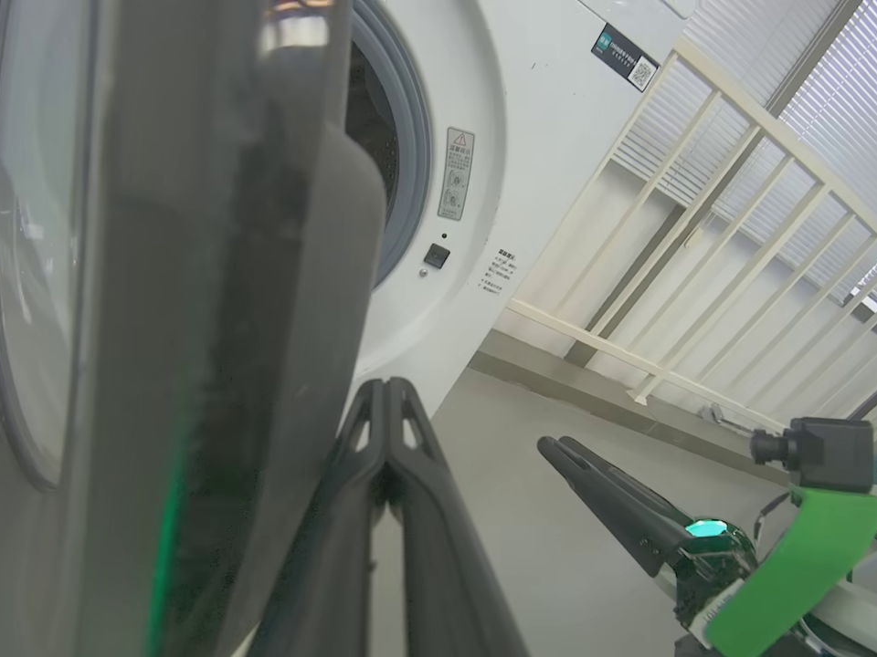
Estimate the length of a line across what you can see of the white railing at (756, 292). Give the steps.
Physical size: about 77.8 cm
Endpoints: (686, 391), (839, 178)
Size in pixels = sqrt((839 - 686)^2 + (391 - 178)^2) = 262 px
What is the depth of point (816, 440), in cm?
19.1
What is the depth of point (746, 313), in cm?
141.7
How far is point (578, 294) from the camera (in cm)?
145.8
